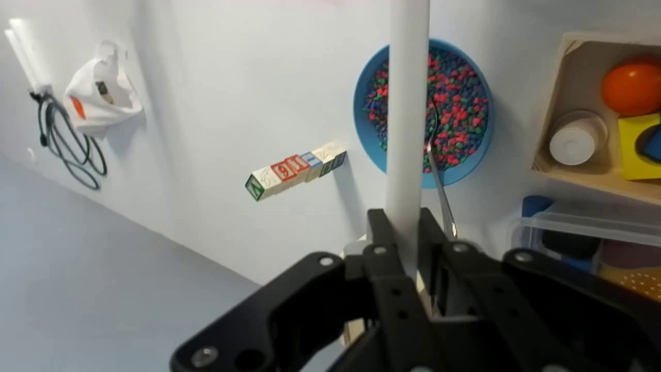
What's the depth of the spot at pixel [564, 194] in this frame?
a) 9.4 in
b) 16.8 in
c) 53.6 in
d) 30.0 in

b

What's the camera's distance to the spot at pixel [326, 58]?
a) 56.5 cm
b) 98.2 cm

a

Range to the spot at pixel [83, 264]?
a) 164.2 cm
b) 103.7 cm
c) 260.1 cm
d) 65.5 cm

b

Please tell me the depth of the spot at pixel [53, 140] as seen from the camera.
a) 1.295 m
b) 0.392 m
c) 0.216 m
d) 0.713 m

a

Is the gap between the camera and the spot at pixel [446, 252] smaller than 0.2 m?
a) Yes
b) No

a

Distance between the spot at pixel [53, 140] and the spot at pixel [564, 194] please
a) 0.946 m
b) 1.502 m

b

